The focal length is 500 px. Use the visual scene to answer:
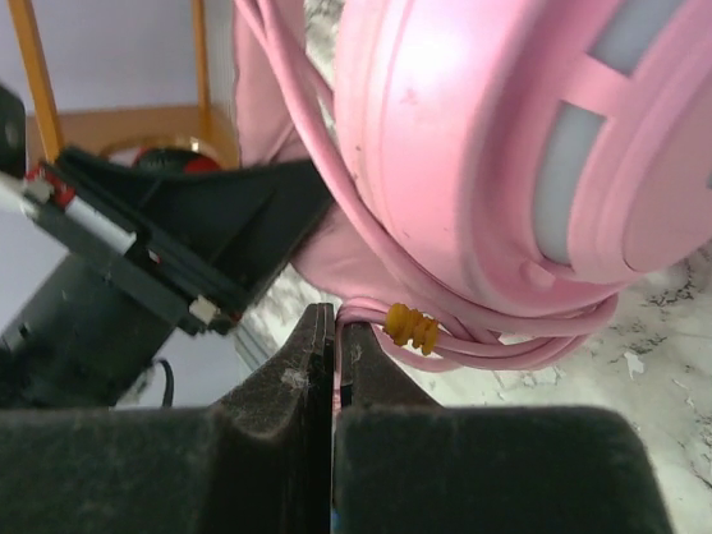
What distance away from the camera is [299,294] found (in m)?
0.435

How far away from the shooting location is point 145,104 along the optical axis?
1.811 ft

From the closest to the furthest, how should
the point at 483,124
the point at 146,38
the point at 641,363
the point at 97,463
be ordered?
the point at 97,463, the point at 483,124, the point at 641,363, the point at 146,38

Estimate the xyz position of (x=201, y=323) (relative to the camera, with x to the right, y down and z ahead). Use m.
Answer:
(-0.059, 0.022, 0.194)

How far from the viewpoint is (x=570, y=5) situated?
2.74 inches

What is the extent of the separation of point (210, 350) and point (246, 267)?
20.01 inches

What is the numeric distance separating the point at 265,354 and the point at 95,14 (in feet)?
1.310

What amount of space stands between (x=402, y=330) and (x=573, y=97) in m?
0.065

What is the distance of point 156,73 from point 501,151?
55.8 centimetres

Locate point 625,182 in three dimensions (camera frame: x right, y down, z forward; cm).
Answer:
(4.5, -1.4, 8.2)

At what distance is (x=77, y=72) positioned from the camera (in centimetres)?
51.3

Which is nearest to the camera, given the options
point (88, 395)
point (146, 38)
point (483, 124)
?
point (483, 124)

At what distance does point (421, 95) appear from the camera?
7.9 centimetres

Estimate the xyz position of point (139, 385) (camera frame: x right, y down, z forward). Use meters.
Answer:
(-0.095, 0.052, 0.223)

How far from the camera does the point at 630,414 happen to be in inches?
6.68

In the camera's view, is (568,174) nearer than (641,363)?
Yes

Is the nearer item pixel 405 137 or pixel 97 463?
pixel 97 463

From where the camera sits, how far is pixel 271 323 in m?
0.527

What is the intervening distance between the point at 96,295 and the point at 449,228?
0.164 meters

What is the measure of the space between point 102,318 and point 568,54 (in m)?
0.192

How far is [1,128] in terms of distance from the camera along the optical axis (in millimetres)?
220

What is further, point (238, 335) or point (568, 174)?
point (238, 335)

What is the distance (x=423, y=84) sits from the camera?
0.078 metres
